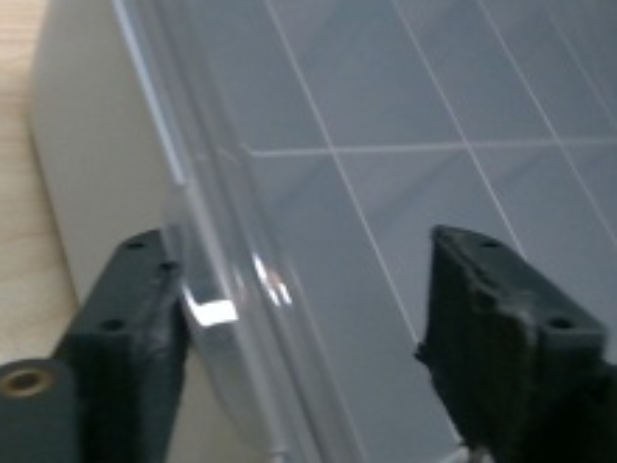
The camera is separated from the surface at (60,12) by 6 in.
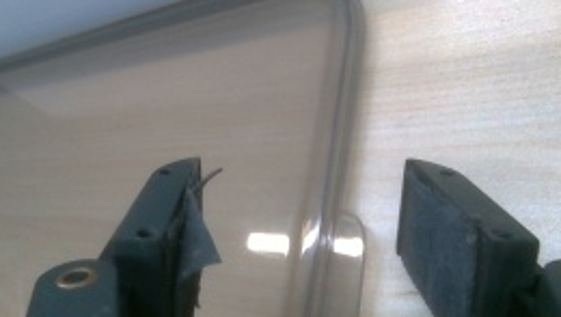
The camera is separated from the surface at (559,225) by 4 in.
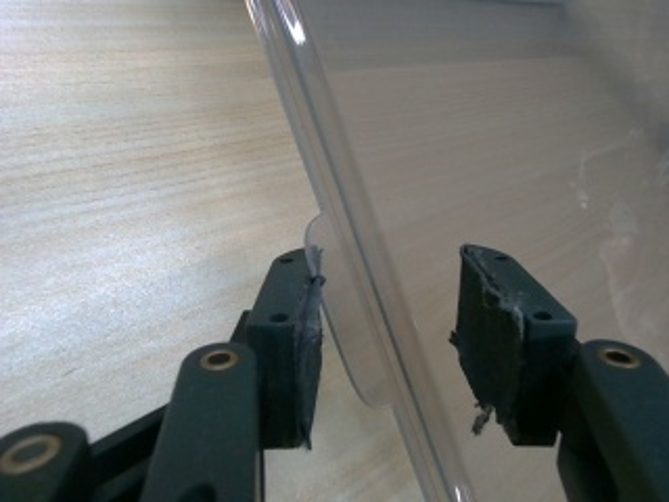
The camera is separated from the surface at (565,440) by 3 in.
